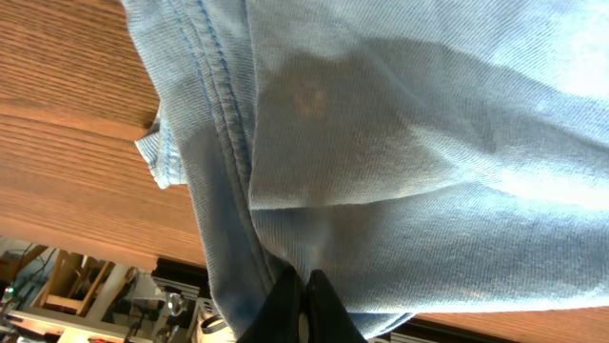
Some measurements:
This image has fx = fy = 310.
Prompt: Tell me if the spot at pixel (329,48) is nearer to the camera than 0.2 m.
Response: yes

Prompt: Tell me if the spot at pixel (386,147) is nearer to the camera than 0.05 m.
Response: no

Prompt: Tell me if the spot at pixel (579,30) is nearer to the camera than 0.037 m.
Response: no

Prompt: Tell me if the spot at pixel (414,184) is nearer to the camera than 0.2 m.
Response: yes

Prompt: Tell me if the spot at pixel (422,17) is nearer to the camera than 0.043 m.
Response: no

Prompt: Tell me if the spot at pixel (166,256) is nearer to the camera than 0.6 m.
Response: yes

